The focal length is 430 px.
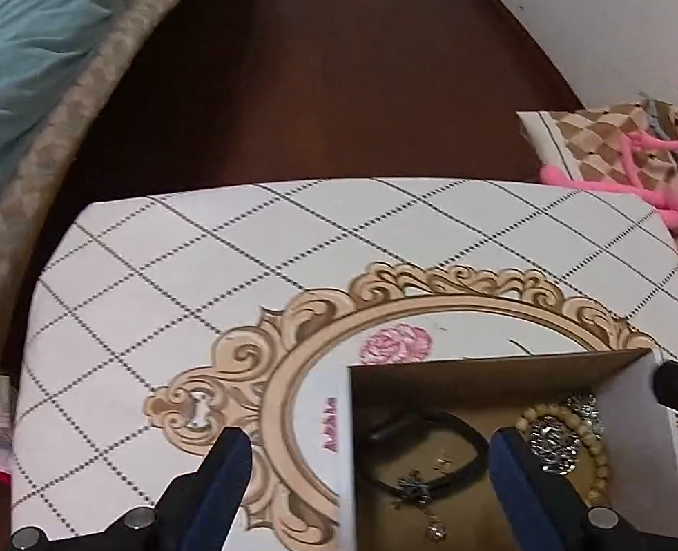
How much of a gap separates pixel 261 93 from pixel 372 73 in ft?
1.109

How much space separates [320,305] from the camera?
0.917 ft

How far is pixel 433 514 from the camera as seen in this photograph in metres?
0.208

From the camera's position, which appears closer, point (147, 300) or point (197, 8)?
point (147, 300)

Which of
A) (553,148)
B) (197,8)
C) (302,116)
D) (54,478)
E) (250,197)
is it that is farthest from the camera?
(197,8)

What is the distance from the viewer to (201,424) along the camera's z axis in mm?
237

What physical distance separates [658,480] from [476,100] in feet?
3.880

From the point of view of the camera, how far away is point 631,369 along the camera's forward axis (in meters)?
0.202

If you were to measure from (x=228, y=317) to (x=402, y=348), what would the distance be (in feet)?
0.379

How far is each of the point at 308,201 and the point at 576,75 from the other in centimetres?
115.9

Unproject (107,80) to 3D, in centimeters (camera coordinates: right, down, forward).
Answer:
(-35.3, -30.4, 52.6)

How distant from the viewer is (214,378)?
9.95 inches

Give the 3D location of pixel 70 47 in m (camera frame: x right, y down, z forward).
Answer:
(-0.357, -0.311, 0.419)

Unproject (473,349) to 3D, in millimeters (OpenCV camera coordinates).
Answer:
(87, 47, 262)

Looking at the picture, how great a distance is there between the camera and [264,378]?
0.254 m

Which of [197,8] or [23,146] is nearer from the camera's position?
[23,146]

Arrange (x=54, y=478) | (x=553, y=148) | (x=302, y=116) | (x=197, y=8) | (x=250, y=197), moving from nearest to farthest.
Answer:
(x=54, y=478) → (x=250, y=197) → (x=553, y=148) → (x=302, y=116) → (x=197, y=8)

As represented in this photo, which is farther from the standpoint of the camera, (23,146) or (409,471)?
(23,146)

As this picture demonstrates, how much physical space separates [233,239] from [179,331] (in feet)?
0.261

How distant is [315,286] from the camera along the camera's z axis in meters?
0.287

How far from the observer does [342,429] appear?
169 mm

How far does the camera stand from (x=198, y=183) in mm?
948

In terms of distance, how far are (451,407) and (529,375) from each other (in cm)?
5.1
